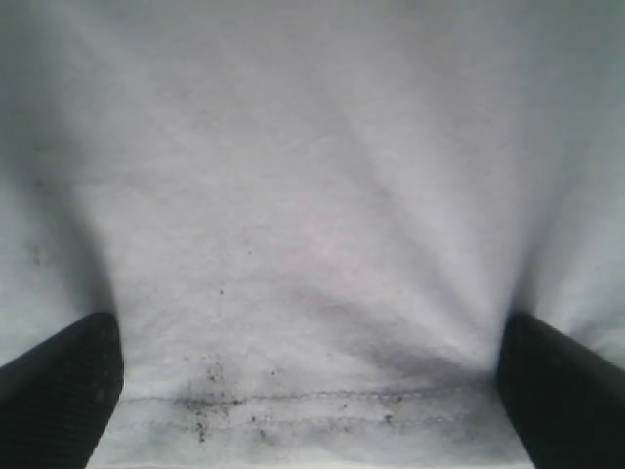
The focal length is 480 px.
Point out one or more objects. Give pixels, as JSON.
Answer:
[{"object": "stitched hem", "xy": [312, 401]}]

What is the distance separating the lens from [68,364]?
0.312ft

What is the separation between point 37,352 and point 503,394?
0.105m

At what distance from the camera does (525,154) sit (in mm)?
101

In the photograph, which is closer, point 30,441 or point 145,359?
point 30,441

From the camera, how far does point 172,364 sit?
0.125 m

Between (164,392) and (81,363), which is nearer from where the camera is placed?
(81,363)

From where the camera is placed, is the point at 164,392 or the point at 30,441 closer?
the point at 30,441

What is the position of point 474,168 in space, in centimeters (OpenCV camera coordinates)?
(3.5, -1.0, 10.3)

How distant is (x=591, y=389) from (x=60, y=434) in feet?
0.325

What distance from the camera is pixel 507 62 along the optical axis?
0.095 m

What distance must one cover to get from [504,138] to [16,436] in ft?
0.343

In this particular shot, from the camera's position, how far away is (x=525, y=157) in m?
0.101

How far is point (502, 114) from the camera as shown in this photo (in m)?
0.098

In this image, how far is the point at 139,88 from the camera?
0.100 m

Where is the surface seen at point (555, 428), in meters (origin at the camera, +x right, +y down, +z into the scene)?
(0.049, 0.043, 0.098)

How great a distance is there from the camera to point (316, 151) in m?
0.103

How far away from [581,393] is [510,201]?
0.129 ft
